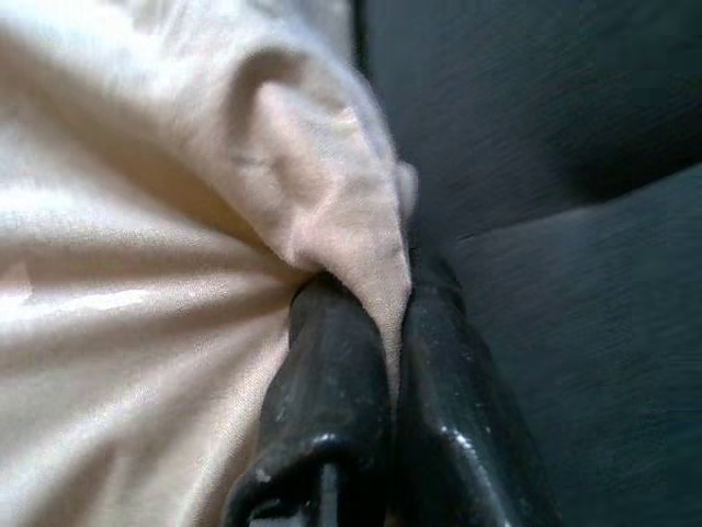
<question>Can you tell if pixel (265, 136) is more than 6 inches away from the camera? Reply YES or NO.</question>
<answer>NO</answer>
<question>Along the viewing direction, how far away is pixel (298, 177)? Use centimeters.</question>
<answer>7.5 centimeters</answer>
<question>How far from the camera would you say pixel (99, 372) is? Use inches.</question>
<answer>3.5 inches</answer>
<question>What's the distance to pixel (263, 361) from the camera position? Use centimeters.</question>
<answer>9.1 centimeters</answer>
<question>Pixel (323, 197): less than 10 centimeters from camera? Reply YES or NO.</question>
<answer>YES</answer>
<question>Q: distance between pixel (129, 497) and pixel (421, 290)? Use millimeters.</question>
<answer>69 millimeters</answer>
